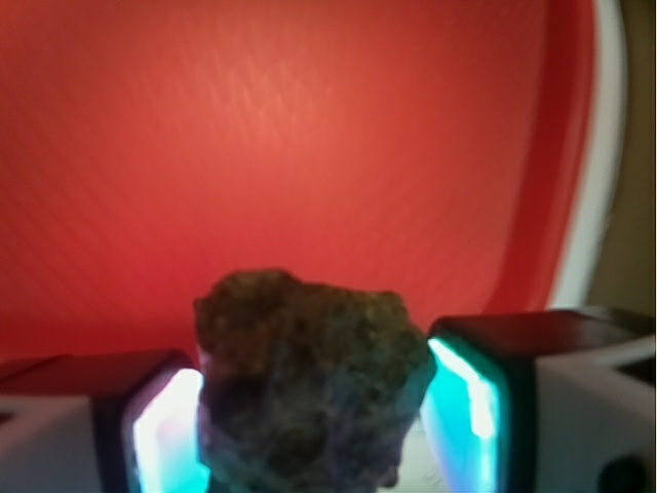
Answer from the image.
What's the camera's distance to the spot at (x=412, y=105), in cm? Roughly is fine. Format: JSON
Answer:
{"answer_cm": 13}
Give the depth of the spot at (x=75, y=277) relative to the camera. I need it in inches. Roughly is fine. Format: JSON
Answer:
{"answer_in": 5}
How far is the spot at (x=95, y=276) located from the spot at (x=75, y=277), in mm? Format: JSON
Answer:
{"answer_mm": 8}
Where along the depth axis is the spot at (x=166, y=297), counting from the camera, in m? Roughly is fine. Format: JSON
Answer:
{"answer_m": 0.13}
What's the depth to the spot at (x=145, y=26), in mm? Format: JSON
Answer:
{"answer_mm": 115}
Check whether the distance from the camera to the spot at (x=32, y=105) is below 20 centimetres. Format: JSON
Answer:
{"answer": true}
